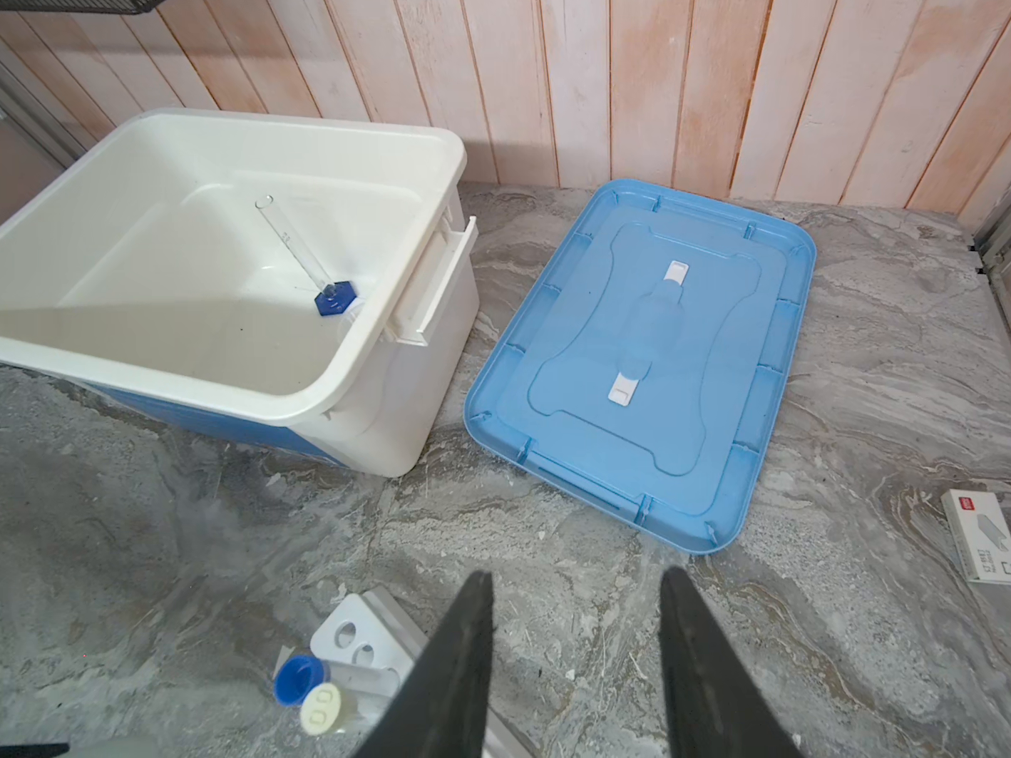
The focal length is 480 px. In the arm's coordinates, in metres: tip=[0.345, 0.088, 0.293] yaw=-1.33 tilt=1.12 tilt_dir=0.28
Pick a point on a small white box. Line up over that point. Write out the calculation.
Small white box: at (981, 533)
Spot straight below the gripper: (610, 675)
Error right in the picture ≈ 0.262 m
Error up in the picture ≈ 0.070 m
Picture right, in the arm's axes = (cos(yaw), sin(yaw)) = (cos(-1.33), sin(-1.33)) = (0.238, -0.971)
Picture up, in the arm's axes = (-sin(yaw), cos(yaw)) = (0.971, 0.238)
Move = error right × picture right + error up × picture up = 0.262 × (0.238, -0.971) + 0.070 × (0.971, 0.238) = (0.130, -0.238) m
Target = tip + move = (0.345, 0.088) + (0.130, -0.238) = (0.475, -0.150) m
Length of the move = √(0.130² + (-0.238)²) = 0.271 m
Lined up already (within 0.02 m)? 0.271 ≥ 0.02, so no
